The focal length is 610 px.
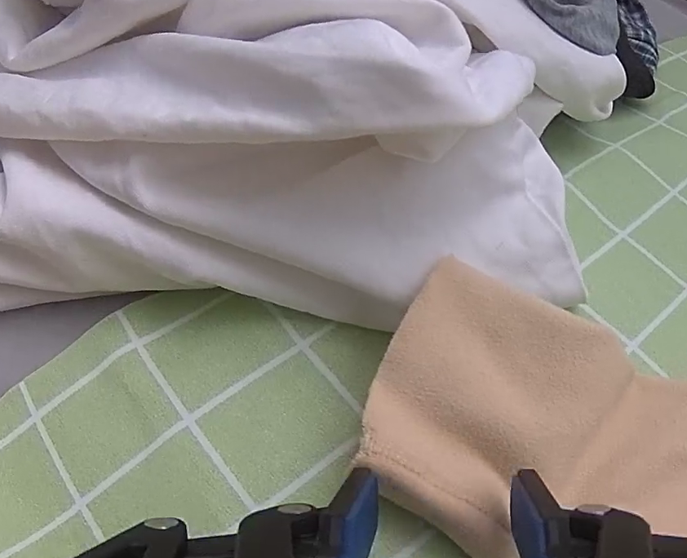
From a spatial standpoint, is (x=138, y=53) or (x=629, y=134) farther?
(x=629, y=134)

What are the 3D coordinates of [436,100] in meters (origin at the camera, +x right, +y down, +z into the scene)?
(0.024, -0.049, 0.161)

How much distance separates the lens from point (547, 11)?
24.6cm

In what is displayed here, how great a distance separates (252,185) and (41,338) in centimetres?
10.9

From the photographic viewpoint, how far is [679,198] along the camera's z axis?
0.27m

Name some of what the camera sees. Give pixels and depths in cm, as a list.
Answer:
- crumpled white garment [250, 170]: 19.5 cm

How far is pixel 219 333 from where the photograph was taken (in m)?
0.22

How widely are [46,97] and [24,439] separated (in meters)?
0.13

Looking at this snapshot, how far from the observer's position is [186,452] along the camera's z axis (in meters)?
0.19

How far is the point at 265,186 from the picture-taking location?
0.20 metres

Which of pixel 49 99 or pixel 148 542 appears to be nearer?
pixel 148 542

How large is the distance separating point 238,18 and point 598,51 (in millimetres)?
162

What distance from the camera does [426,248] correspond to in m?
0.21

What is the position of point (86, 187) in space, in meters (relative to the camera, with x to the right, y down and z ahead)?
(-0.095, -0.035, 0.208)

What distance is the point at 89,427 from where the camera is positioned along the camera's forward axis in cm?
19.9

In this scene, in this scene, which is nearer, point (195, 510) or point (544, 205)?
point (195, 510)

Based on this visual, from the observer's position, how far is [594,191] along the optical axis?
0.892 ft

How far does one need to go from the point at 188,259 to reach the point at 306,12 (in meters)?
0.09
